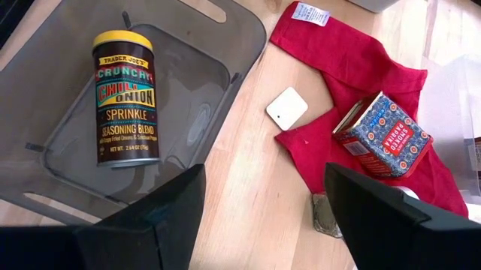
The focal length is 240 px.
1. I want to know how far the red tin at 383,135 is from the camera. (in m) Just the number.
0.26
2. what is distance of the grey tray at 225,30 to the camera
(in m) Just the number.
0.29
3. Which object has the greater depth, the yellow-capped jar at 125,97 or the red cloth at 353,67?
red cloth
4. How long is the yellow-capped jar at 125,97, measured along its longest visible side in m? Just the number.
0.11
